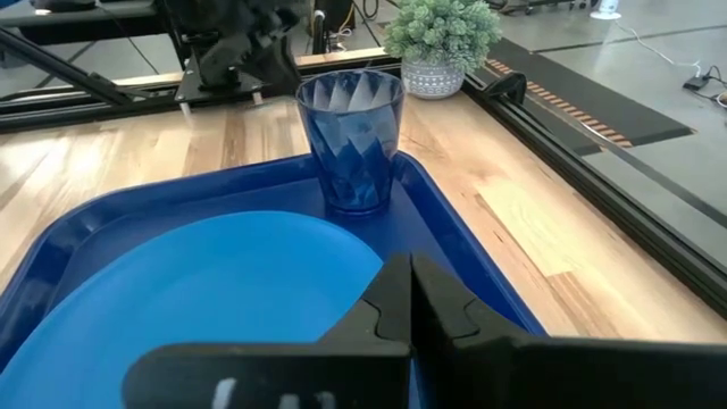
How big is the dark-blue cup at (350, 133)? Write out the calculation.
Physical size ~ 12.6 cm
Opposite edges: (350, 71), (350, 213)
Apparent size = 213 - 71 = 142 px
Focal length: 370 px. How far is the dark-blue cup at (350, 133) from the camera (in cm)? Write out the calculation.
Distance from the camera = focal length * physical size / apparent size = 370 * 12.6 / 142 = 32.8 cm
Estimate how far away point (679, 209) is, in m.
1.508
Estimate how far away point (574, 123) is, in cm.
204.4
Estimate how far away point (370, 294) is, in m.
0.077
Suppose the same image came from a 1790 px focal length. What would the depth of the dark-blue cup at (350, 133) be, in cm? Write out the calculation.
Distance from the camera = focal length * physical size / apparent size = 1790 * 12.6 / 142 = 158.8 cm
